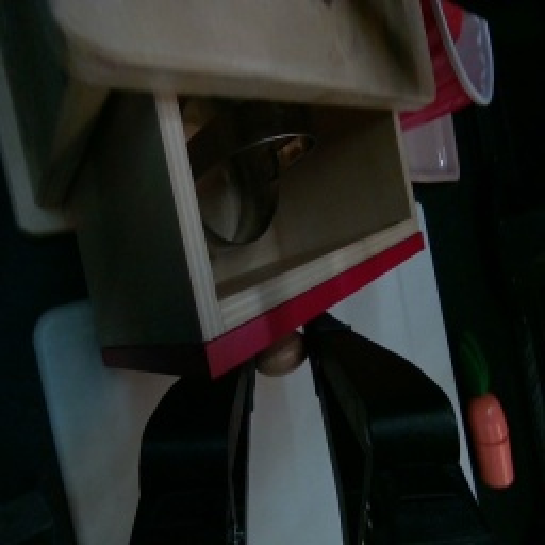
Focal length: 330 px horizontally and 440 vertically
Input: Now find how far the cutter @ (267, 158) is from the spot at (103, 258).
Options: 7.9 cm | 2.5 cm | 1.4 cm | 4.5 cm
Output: 7.9 cm
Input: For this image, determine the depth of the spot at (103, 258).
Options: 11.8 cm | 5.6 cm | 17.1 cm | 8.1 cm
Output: 11.8 cm
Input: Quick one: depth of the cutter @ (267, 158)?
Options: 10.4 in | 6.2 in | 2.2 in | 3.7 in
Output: 6.2 in
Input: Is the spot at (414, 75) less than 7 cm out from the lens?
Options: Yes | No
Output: No
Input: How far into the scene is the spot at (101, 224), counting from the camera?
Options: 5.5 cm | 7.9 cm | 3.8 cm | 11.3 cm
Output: 11.3 cm
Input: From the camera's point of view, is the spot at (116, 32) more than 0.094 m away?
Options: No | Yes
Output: No
